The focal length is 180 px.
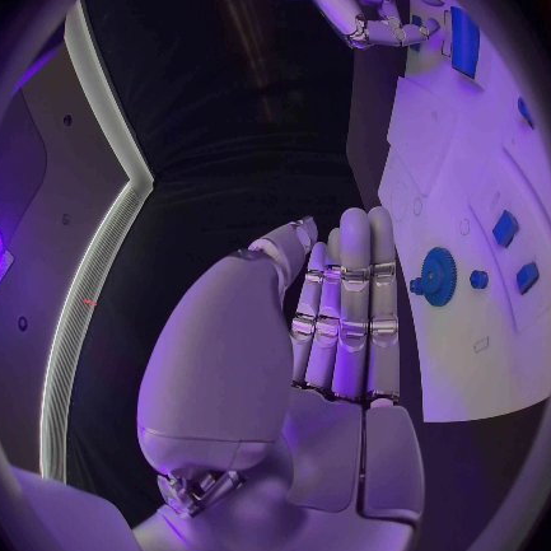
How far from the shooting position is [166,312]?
827 mm

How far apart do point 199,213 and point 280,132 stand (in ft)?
2.31

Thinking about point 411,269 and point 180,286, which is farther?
point 180,286

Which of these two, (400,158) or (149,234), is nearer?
(400,158)

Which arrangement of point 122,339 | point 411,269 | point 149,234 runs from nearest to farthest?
point 411,269 → point 122,339 → point 149,234

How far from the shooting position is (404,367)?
0.818 ft

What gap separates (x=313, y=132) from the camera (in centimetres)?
98.9

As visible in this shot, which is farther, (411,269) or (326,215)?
(326,215)

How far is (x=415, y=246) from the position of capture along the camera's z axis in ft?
0.73

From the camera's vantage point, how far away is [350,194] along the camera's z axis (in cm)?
90.6

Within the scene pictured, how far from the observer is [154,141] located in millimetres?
1226

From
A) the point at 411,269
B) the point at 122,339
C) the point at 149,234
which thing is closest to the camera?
the point at 411,269

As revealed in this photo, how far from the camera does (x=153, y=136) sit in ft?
3.91

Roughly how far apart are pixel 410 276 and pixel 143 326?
46.50 inches

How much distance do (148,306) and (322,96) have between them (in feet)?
4.76

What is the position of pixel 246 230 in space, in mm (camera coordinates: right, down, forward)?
(-159, -195, 929)

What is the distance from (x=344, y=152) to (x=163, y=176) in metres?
1.63

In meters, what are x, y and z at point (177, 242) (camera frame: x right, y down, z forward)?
(-0.632, -0.178, 1.013)

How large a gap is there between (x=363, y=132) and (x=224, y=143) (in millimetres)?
1107

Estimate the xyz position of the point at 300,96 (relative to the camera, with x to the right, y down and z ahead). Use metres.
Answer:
(0.161, -0.882, 0.851)

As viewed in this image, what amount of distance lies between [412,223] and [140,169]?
6.769 ft

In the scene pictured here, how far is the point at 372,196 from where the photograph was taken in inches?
15.47

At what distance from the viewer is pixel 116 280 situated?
3.363ft
